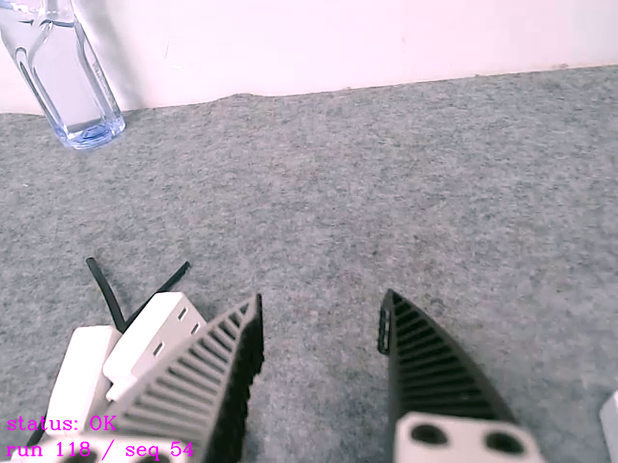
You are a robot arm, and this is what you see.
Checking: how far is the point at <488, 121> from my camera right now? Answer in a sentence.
It's roughly 371 mm from the lens.

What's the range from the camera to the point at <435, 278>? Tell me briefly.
About 258 mm.

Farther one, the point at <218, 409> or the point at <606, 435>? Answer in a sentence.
The point at <606, 435> is more distant.

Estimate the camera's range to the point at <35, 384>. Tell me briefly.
Depth: 234 mm.

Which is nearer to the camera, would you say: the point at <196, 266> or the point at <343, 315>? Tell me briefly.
The point at <343, 315>.

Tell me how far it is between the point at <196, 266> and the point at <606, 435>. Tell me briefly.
Somewhere around 233 mm.

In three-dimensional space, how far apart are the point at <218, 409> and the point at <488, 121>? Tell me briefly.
Straight line: 359 mm.

